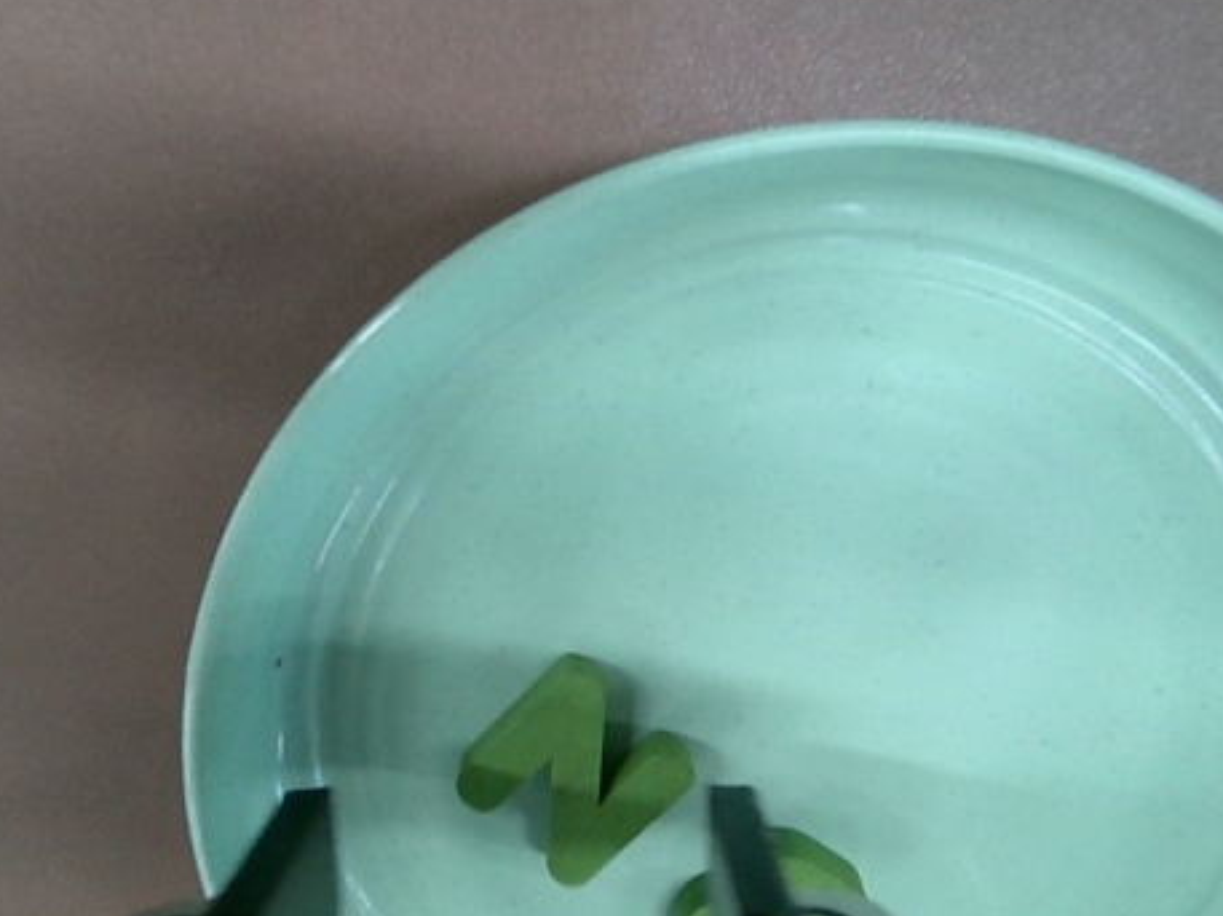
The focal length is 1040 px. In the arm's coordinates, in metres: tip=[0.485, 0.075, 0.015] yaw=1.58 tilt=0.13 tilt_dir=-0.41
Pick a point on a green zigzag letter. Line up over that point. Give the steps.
Green zigzag letter: pixel (579, 767)
Going straight down, the gripper lands at: (524, 803)
Gap right in the image ≈ 0.009 m
Gap up in the image ≈ 0.006 m
Image right, in the arm's axes = (cos(yaw), sin(yaw)) = (cos(1.58), sin(1.58)) = (-0.009, 1.000)
Image up, in the arm's axes = (-sin(yaw), cos(yaw)) = (-1.000, -0.009)
Move = gap right × image right + gap up × image up = 0.009 × (-0.009, 1.000) + 0.006 × (-1.000, -0.009) = (-0.006, 0.009) m
Target = tip + move = (0.485, 0.075) + (-0.006, 0.009) = (0.479, 0.084) m
Length of the move = √((-0.006)² + 0.009²) = 0.011 m
Already lined up (within 0.02 m)? 0.011 < 0.02, so yes
